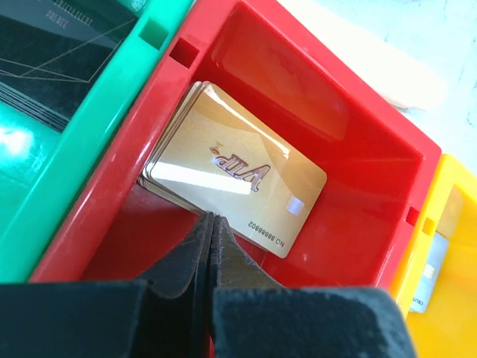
**Question:** Tell me whether the jaws would still fall short of the pale VIP card at pixel <222, 163> once pushed 5.3 cm along their axis. Answer yes or no.
**Answer:** no

**Question:** Does the end effector need a leftward or rightward shift to align with the yellow bin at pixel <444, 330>?
**Answer:** right

**Question:** Estimate depth: the yellow bin.
**Answer:** about 19.4 cm

